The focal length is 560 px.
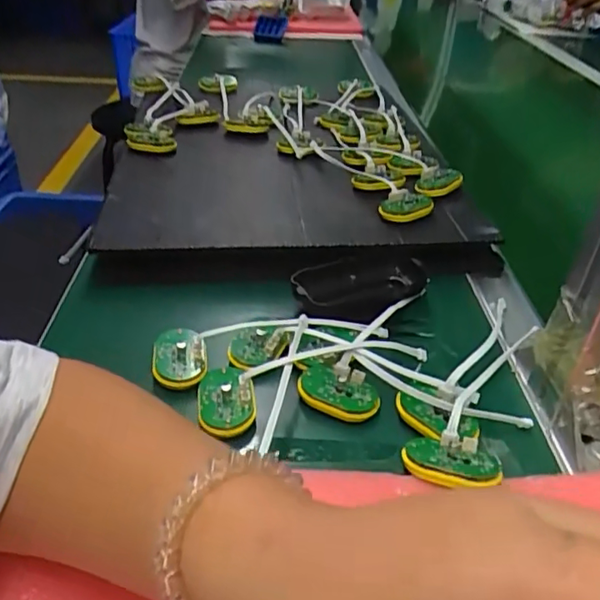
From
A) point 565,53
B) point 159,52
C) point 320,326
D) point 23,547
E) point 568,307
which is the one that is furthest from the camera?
point 159,52

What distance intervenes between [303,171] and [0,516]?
476 mm

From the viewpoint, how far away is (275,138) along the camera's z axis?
2.263 feet

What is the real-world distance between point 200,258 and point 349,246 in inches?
5.01

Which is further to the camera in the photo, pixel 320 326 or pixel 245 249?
pixel 245 249

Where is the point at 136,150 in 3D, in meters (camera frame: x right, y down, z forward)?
(-0.184, -0.168, 0.631)

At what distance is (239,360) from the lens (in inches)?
15.58

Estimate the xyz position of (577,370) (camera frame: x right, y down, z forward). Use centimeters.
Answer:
(16.2, 4.1, 32.8)

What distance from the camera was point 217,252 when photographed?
472 millimetres

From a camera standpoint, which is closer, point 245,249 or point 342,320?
point 342,320

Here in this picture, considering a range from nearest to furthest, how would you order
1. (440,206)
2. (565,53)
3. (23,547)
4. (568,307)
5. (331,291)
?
1. (23,547)
2. (568,307)
3. (331,291)
4. (440,206)
5. (565,53)

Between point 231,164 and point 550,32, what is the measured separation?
88.8 centimetres

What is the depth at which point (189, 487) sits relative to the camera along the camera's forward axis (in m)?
0.176

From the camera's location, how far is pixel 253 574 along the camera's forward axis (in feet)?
0.493

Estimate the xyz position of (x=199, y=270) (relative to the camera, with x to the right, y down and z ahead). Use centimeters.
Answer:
(-8.6, -2.5, 48.0)

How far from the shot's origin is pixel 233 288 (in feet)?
1.585

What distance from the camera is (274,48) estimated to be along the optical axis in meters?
1.171

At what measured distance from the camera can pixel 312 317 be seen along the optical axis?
1.327 feet

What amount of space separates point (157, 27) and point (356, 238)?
1.436m

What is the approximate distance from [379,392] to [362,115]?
1.508 feet

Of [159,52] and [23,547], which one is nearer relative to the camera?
[23,547]

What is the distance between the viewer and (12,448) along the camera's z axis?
233 mm

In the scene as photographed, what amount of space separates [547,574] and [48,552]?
0.719 ft
